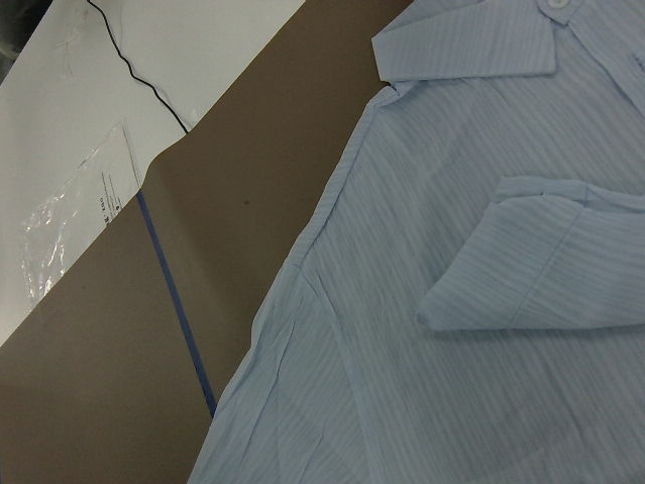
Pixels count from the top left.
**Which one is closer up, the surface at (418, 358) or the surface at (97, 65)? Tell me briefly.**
Closer: the surface at (418, 358)

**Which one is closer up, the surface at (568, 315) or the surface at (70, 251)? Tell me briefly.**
Closer: the surface at (568, 315)

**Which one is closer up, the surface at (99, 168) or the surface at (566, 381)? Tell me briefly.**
Closer: the surface at (566, 381)

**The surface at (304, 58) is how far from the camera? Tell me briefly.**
40.6 centimetres from the camera.

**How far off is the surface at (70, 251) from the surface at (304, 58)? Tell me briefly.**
Around 57.4 centimetres, point to point.

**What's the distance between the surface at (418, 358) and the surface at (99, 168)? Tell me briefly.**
The distance is about 65.1 centimetres.

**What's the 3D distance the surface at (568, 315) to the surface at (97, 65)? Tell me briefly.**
Best guess: 84.5 centimetres.

